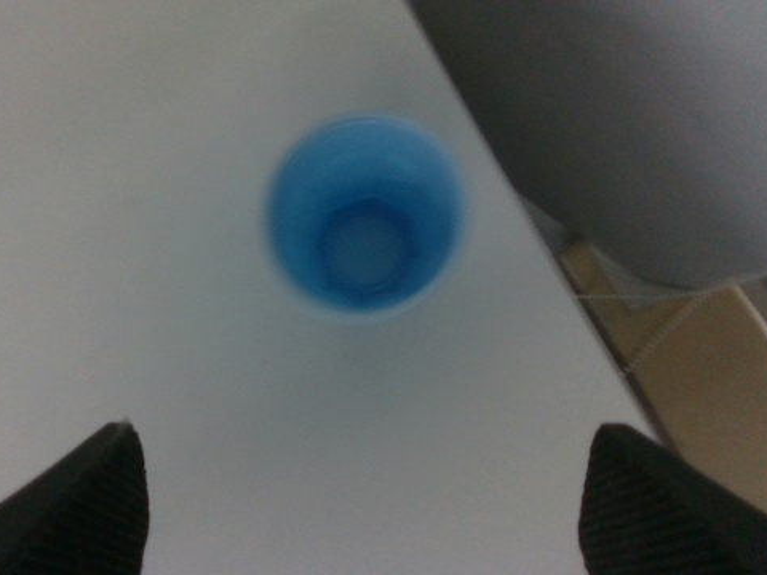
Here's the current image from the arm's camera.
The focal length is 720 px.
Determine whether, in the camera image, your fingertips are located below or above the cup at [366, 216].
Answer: Below.
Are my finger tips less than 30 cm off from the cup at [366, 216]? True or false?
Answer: True.
